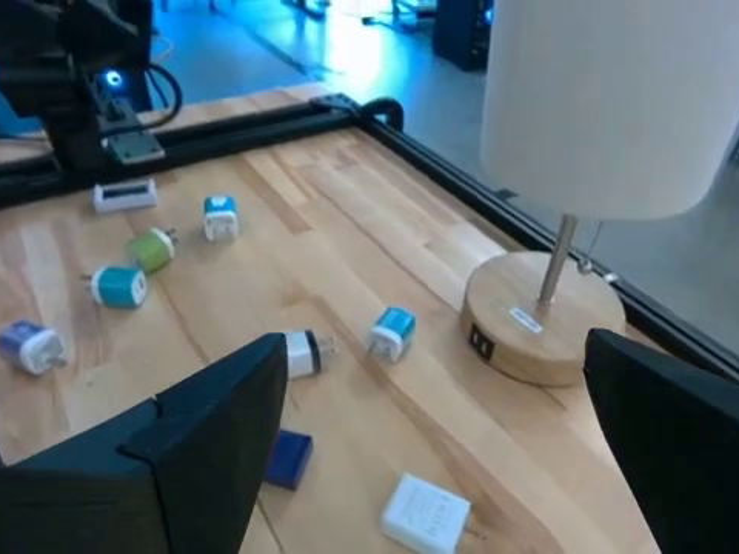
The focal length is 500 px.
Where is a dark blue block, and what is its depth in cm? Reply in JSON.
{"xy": [291, 447], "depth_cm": 33.9}
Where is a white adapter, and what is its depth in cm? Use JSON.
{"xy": [425, 514], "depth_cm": 30.5}
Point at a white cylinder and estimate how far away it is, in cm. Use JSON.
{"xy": [624, 76], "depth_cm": 24.9}
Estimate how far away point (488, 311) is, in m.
0.429
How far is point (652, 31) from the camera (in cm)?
23.4
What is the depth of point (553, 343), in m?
0.404
